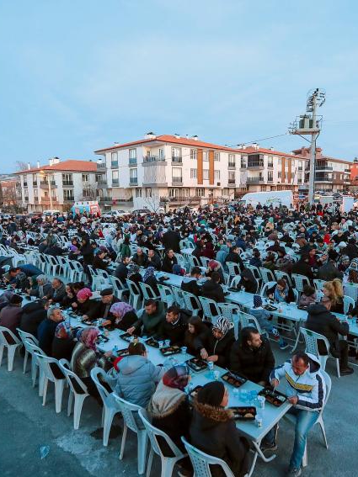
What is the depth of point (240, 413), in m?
3.19
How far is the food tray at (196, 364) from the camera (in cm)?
416.0
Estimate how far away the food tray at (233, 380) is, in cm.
380.1
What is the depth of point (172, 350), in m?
4.57
